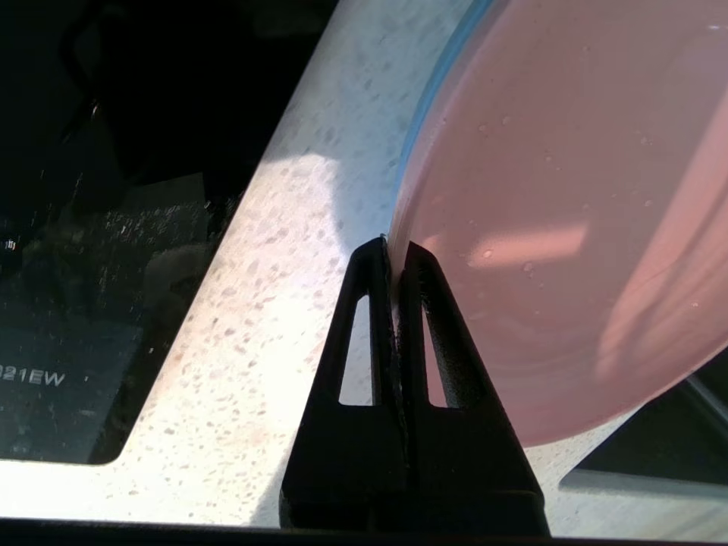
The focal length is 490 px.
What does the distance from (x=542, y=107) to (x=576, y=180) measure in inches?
1.29

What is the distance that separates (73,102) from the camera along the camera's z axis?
0.11 meters

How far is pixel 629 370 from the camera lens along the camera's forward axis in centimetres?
21.5

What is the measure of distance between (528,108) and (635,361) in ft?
0.43

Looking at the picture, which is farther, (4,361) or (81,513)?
(81,513)

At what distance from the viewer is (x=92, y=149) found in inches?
4.75

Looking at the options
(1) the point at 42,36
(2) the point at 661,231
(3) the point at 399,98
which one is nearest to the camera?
(1) the point at 42,36

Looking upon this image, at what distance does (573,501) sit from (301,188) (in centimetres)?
35.5

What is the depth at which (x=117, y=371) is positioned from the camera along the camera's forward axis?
16.3 centimetres

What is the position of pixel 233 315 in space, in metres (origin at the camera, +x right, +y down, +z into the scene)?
(-0.044, 0.014, 0.165)

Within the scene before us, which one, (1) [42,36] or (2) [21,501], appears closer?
(1) [42,36]

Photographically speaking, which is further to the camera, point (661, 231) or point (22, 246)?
point (661, 231)

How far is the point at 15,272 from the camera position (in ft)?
0.43

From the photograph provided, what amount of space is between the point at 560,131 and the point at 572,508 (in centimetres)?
34.4

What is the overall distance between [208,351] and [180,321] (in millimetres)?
17

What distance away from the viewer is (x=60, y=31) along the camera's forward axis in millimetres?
105

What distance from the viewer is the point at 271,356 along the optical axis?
0.593 ft

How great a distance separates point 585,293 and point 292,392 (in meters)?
0.12

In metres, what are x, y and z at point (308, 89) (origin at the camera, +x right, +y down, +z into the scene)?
(-0.015, -0.049, 0.131)

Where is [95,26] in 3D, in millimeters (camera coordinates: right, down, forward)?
(-60, -55, 106)

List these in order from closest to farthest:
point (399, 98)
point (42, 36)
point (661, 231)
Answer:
point (42, 36), point (399, 98), point (661, 231)

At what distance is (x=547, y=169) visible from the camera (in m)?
0.16

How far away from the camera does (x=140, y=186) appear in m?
0.13
